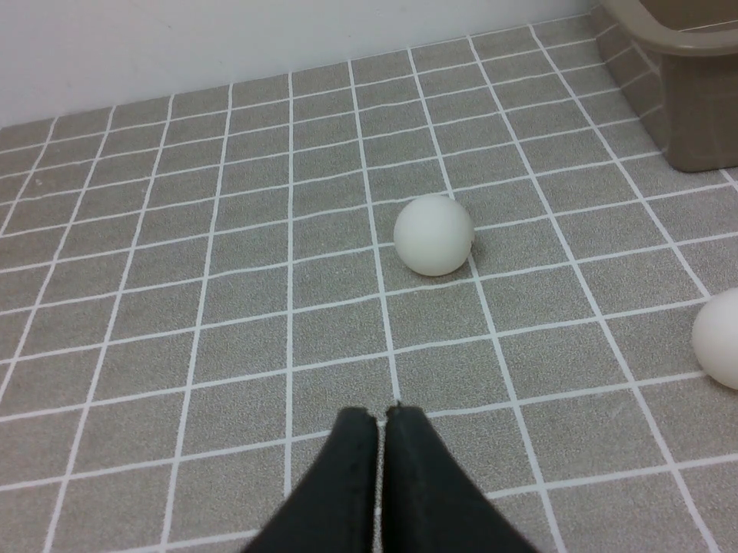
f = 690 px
[request] depth of the spot at 612,407 relative to the spot at 679,528, how much more
No need to be exact.
[reply] ~4 cm.
[request] depth of the spot at 18,138 relative to the spot at 97,440, how much more
No need to be exact.
[reply] ~24 cm.
[request] depth of the spot at 659,167 relative to the spot at 703,377, how much more
No need to be exact.
[reply] ~11 cm.
